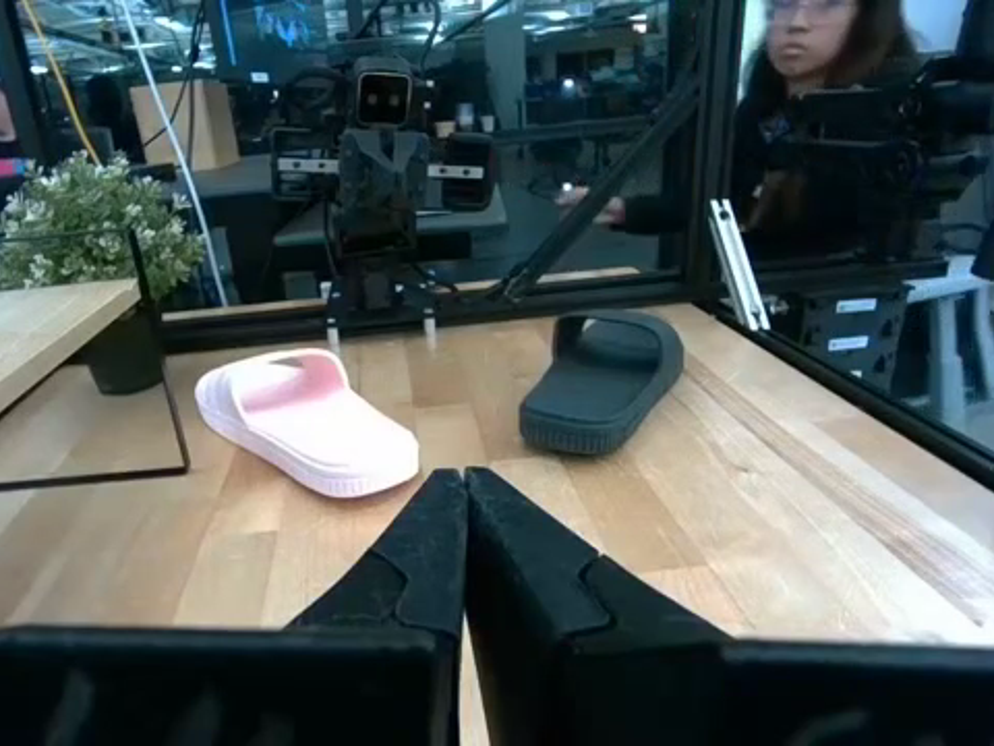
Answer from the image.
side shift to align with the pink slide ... 11 centimetres left
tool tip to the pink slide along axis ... 40 centimetres
